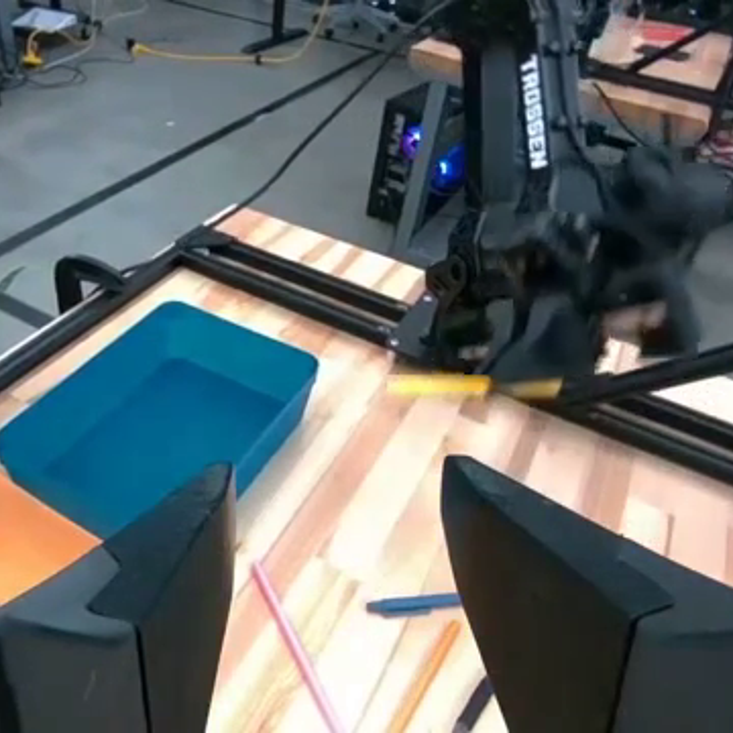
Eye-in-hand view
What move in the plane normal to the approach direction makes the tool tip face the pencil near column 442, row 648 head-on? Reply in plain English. 116 millimeters to the right and 311 millimeters down, then it's aligned.
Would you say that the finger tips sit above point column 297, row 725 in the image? Yes.
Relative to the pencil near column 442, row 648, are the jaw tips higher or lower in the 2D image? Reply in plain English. In the 2D image, the jaw tips appear higher than the pencil near column 442, row 648.
